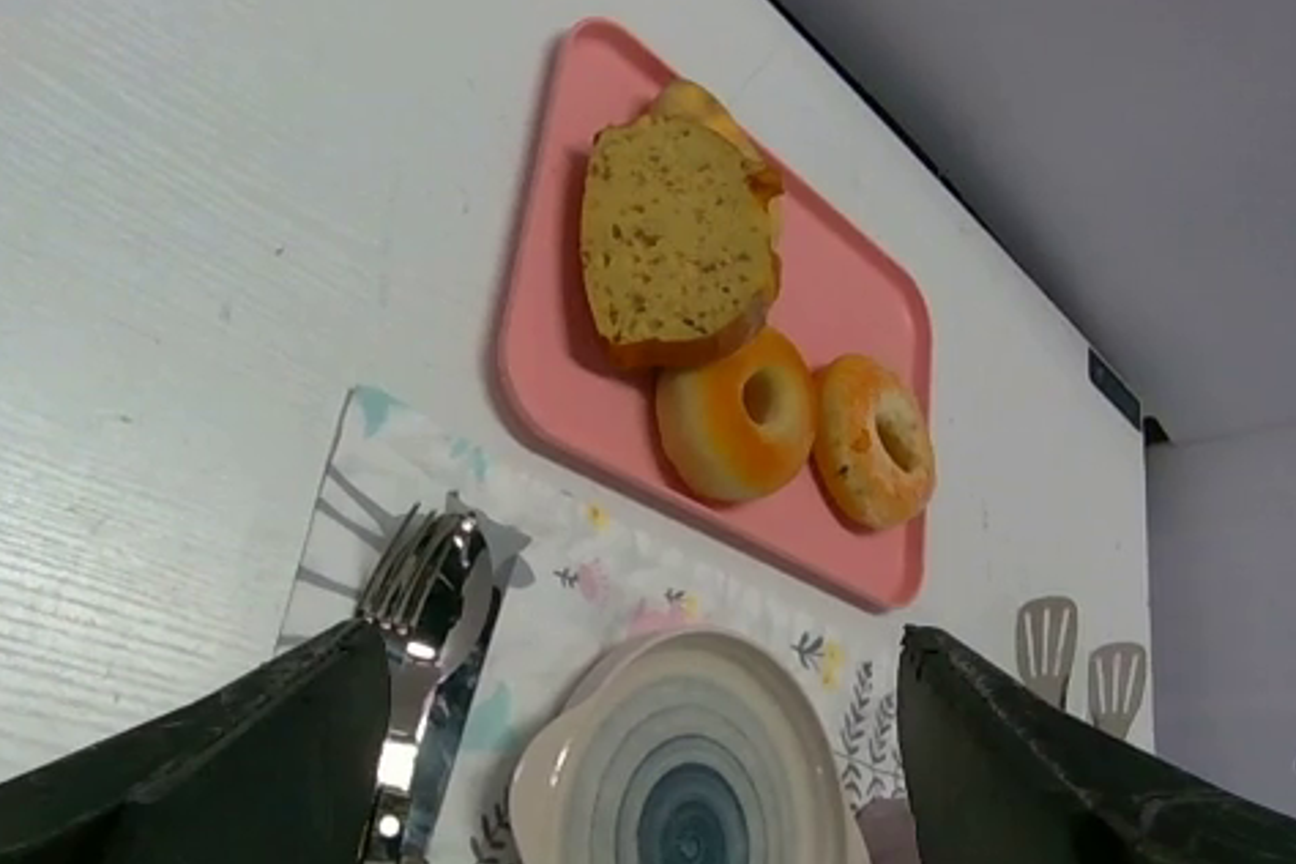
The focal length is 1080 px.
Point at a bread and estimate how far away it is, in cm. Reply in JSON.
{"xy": [682, 274], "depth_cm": 45.6}
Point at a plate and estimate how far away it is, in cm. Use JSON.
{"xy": [693, 854], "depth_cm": 45.9}
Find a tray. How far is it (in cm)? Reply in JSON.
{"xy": [583, 411], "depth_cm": 46.6}
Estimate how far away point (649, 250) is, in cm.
46.0
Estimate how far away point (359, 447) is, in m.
0.386
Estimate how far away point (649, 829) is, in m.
0.443
